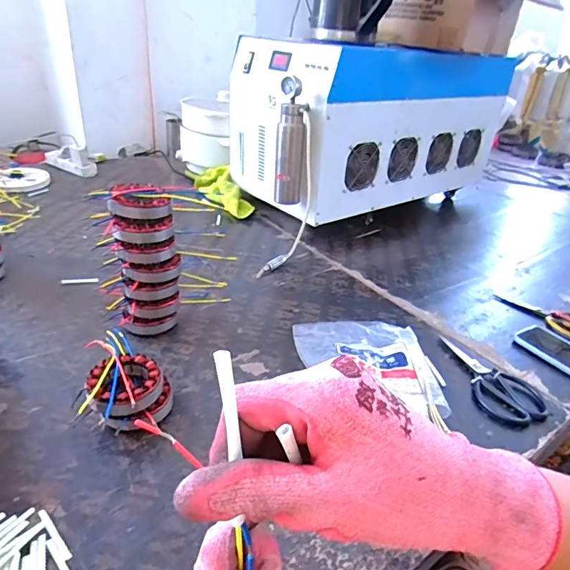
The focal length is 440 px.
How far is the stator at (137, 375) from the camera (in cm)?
53.6
